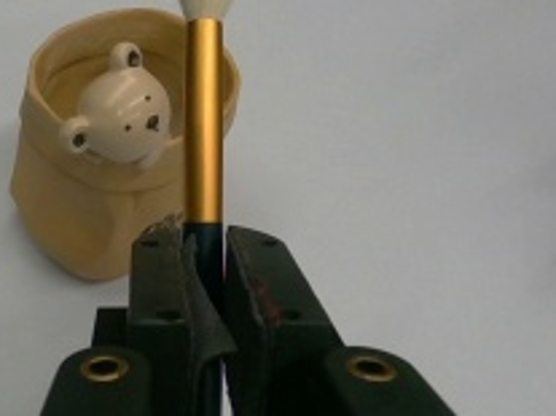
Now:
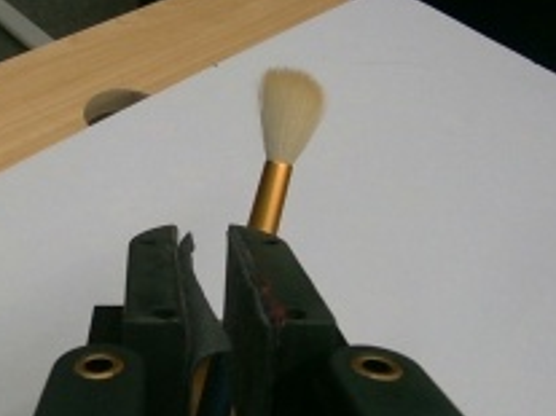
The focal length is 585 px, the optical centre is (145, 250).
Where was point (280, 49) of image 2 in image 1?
out of view
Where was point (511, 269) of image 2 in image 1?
[397, 69]
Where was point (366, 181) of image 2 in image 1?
[295, 2]
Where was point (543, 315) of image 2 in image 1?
[414, 99]
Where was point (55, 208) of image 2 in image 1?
[47, 0]
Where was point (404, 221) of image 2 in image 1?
[320, 31]
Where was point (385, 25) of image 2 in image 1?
out of view
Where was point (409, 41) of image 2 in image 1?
out of view
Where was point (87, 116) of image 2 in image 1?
out of view
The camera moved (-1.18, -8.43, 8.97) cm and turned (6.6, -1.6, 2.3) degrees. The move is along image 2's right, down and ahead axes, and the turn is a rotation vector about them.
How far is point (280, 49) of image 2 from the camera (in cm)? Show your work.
Match in image 1: out of view, so can't triangulate
Depth by eye ≈ 36.6 cm
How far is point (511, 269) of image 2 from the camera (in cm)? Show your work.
Match in image 1: (397, 69)
Lens distortion: small
Without the rotation = (397, 69) rotated by (-6.6, 1.6, -2.3) degrees = (403, 129)
Shift in y = 129 − 269 = -140 px
Pixels from centre = 129 − 250 = -121 px
Depth = (focal length × move down − pixels from centre × move ahead) / shift = (585 × (-8.43) − (-121) × 8.97) / (-140) = (-4931.55 − (-1085.37)) / (-140) = -3846.18 / (-140) = 27.5 cm
